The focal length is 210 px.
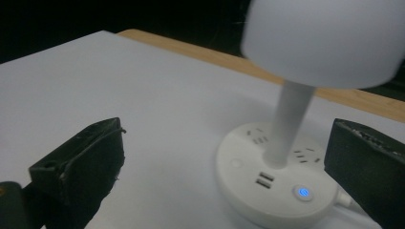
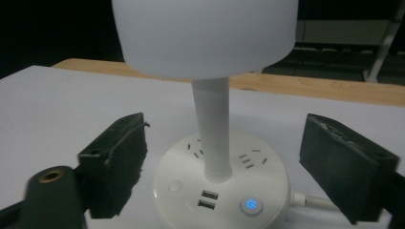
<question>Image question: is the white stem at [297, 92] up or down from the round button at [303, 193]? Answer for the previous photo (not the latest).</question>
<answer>Up.</answer>
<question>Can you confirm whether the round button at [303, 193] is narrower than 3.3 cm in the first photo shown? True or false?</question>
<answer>True.</answer>
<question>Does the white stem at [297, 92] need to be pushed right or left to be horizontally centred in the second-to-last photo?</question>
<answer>Left.</answer>
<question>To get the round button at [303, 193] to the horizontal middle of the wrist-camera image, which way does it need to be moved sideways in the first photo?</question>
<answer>Left.</answer>
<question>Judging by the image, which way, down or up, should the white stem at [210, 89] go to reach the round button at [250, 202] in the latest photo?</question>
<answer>Down.</answer>
